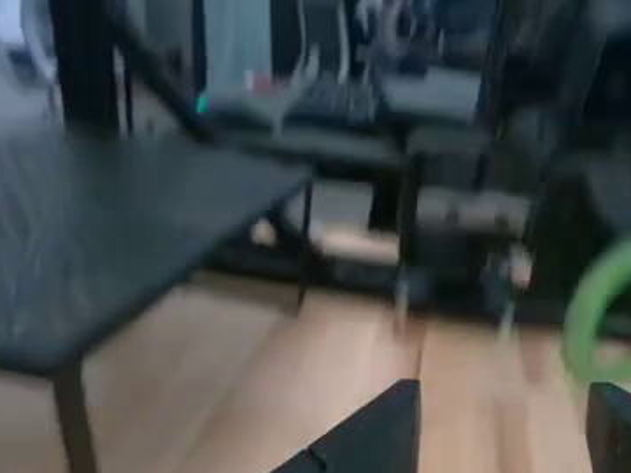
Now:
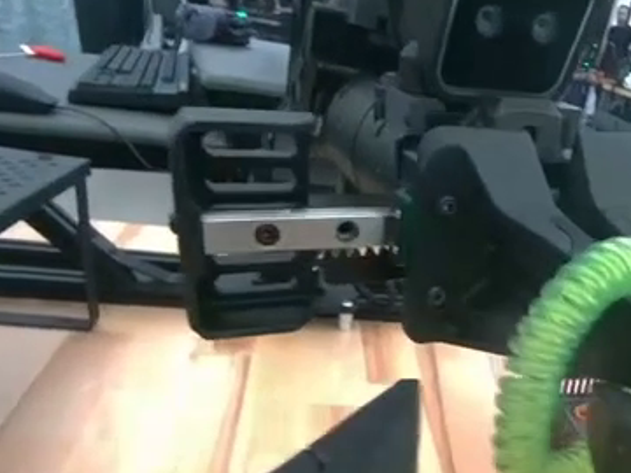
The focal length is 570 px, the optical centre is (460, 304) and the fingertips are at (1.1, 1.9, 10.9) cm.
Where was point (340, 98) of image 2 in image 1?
[519, 124]
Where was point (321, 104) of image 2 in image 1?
[502, 128]
